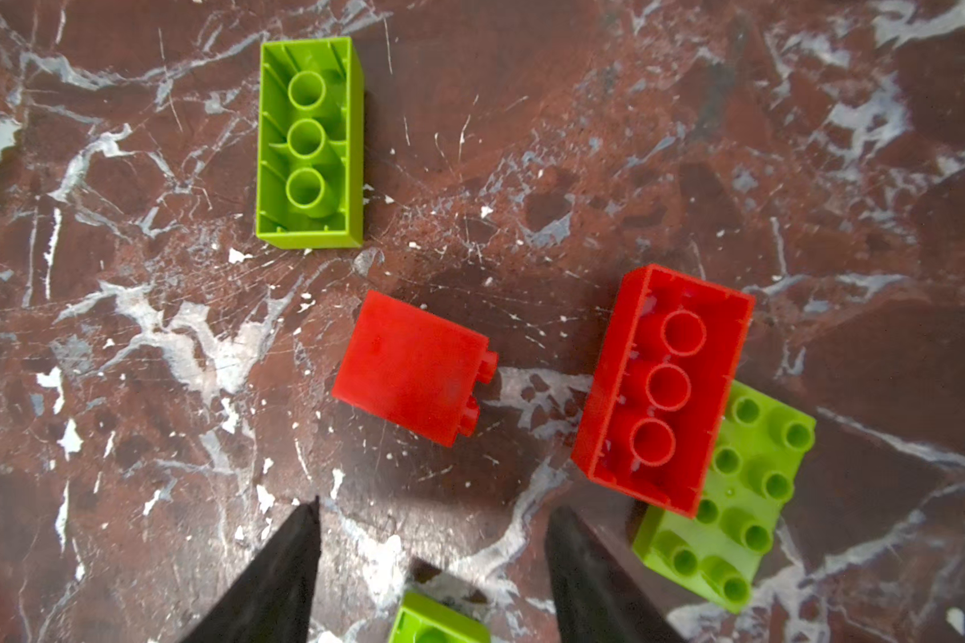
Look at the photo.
Is the small red brick at (412,367)'s center x pixel coordinate greater than the longer red brick at (665,391)'s?
1: no 2: yes
1
Panning a tight window horizontally from the small red brick at (412,367) toward the longer red brick at (665,391): is that a pan to the left or right?
1: left 2: right
2
